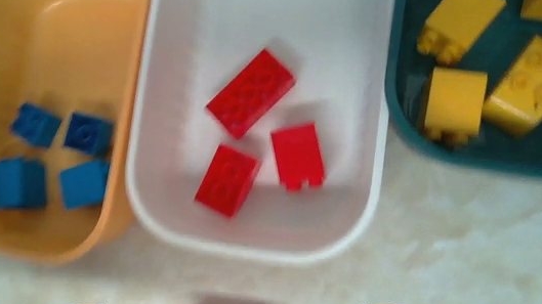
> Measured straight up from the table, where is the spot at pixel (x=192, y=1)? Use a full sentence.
The spot at pixel (x=192, y=1) is 2.0 cm above the table.
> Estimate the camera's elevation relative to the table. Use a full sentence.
The camera is 31.0 cm above the table.
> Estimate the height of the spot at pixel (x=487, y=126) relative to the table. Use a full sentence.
Measured up from the table, the spot at pixel (x=487, y=126) is at 0.0 cm.
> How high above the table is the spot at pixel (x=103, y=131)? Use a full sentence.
Measured up from the table, the spot at pixel (x=103, y=131) is at 2.3 cm.
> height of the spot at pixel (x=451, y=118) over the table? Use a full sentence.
Relative to the table, the height of the spot at pixel (x=451, y=118) is 3.8 cm.
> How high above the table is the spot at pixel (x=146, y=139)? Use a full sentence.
The spot at pixel (x=146, y=139) is 5.5 cm above the table.
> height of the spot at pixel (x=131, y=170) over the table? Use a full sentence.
Relative to the table, the height of the spot at pixel (x=131, y=170) is 6.6 cm.
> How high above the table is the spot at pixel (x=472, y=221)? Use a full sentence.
Measured up from the table, the spot at pixel (x=472, y=221) is at 0.0 cm.
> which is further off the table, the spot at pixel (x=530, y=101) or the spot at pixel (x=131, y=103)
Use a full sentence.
Of the spot at pixel (x=530, y=101) and the spot at pixel (x=131, y=103), the spot at pixel (x=131, y=103) is higher.
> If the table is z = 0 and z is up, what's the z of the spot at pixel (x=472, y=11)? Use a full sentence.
Measured up from the table, the spot at pixel (x=472, y=11) is at 3.8 cm.
